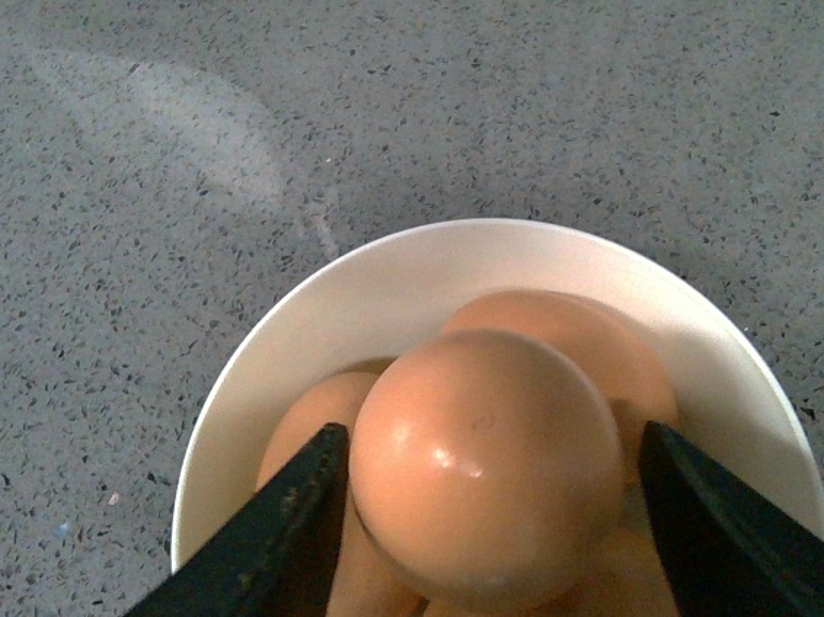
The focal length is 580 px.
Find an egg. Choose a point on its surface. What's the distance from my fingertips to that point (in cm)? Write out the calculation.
Where the fingertips would meet: at (483, 440), depth ≈ 10.0 cm
Egg: at (486, 451), depth ≈ 7.1 cm
Ahead = object depth - fingertip depth = 7.1 - 10.0 = -2.9 cm
Right of the fingertips ≈ -0.2 cm
Down from the fingertips ≈ -0.5 cm
Straight-line distance = √(ahead² + right² + down²) = √((-2.9)² + (-0.2)² + (-0.5)²) = 2.9 cm
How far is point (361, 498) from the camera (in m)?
0.082
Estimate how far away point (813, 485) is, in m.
0.097
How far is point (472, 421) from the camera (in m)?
0.072
